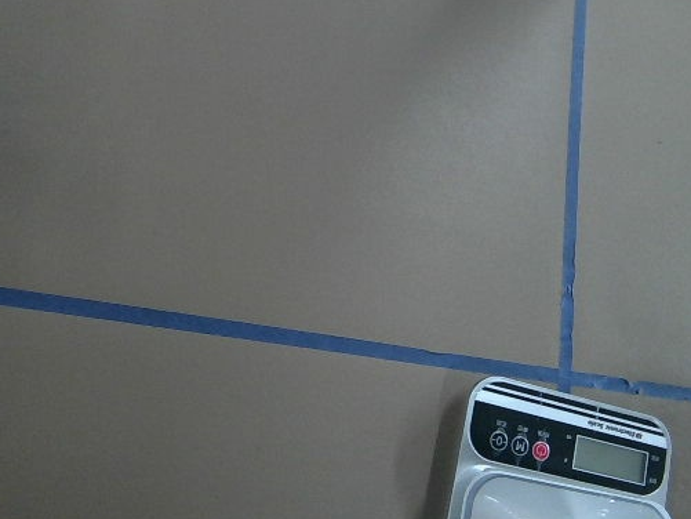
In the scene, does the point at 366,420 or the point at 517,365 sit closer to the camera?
the point at 366,420

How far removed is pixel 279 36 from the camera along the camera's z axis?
0.43m

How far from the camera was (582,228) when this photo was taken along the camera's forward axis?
0.46 metres

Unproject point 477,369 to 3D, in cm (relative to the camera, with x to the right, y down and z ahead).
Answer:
(8.7, 7.2, 42.0)

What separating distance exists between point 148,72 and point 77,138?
0.06 meters

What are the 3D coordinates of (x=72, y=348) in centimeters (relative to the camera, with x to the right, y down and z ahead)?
(-15.4, 5.0, 36.2)

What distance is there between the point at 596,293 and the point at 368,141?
193mm

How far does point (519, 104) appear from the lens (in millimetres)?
463

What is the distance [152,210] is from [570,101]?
308 millimetres

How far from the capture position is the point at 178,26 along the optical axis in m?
0.41

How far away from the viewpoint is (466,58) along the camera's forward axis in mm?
459

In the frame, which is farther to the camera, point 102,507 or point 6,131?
point 6,131

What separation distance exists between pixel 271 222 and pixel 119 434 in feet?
0.50

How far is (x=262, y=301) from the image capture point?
0.39m

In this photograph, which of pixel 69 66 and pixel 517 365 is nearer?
pixel 69 66

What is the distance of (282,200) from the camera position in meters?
0.41

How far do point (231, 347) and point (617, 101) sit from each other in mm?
339

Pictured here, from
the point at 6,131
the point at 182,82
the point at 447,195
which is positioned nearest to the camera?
the point at 6,131

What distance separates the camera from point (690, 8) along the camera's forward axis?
20.44 inches

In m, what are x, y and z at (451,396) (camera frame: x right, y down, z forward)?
(0.069, 0.089, 0.412)

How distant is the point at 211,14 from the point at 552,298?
0.30 meters

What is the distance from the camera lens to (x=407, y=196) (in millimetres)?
429

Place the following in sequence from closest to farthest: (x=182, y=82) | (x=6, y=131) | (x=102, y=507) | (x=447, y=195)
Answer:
(x=102, y=507), (x=6, y=131), (x=182, y=82), (x=447, y=195)
